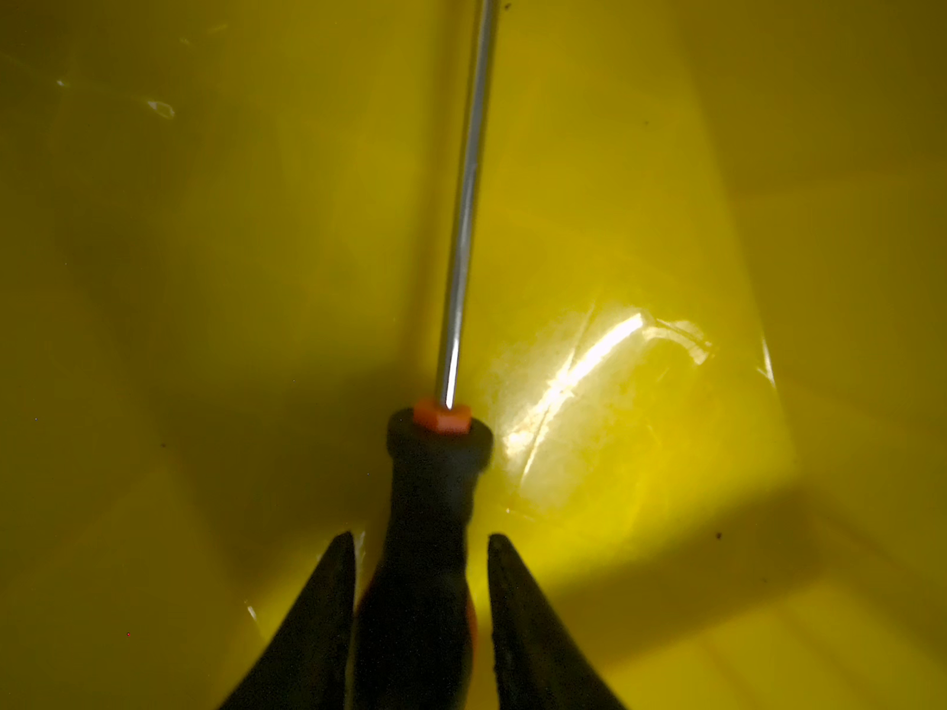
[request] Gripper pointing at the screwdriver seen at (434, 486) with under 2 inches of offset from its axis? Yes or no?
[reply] Yes
